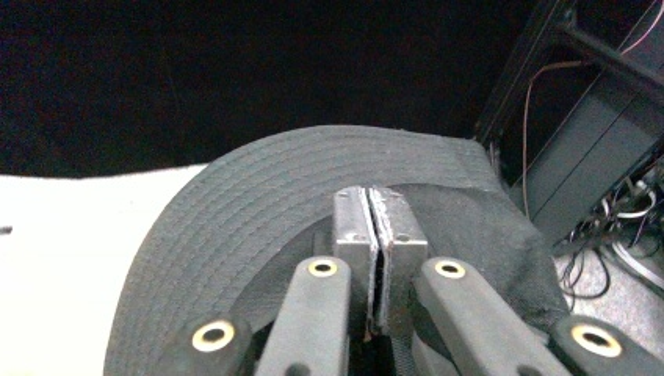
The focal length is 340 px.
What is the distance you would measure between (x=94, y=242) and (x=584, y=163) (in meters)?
1.379

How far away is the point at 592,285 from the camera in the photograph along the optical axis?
4.497 feet

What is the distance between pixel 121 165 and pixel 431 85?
109.4 centimetres

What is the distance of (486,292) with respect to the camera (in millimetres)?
63

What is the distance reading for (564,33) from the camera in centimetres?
104.2

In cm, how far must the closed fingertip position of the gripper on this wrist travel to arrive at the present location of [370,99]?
113.0

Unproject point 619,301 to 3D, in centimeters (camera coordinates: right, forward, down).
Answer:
(113.8, 133.6, 45.0)

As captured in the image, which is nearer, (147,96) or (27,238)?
(27,238)

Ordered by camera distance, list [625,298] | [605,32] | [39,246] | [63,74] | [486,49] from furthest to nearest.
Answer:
[625,298] → [486,49] → [605,32] → [63,74] → [39,246]

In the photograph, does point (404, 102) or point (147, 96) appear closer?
point (147, 96)

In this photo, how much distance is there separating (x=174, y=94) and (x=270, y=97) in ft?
0.917

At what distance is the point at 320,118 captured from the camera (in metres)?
1.188

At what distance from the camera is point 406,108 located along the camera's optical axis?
126.3cm

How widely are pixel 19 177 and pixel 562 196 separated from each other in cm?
181.6

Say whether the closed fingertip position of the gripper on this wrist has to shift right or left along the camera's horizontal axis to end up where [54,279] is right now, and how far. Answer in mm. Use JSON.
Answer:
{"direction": "left", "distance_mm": 335}

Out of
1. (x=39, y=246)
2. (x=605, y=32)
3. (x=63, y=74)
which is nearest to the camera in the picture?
(x=39, y=246)

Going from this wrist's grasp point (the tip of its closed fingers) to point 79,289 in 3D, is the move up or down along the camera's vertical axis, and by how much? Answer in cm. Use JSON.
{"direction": "down", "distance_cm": 11.2}

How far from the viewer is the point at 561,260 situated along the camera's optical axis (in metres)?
1.429

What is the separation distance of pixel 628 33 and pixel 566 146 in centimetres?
38.0

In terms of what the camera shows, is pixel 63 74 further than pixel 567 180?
No

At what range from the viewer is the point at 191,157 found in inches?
45.60

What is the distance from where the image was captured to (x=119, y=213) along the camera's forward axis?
472 mm

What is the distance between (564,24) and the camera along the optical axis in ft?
3.448

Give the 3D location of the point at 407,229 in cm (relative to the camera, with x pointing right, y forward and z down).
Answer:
(1.9, 8.3, 1.0)

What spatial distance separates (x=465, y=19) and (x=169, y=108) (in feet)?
3.154

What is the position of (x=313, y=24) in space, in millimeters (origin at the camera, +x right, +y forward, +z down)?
(-50, 964, -465)

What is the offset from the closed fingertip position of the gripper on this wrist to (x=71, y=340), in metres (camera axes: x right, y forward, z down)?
(-0.281, 0.242, 0.154)
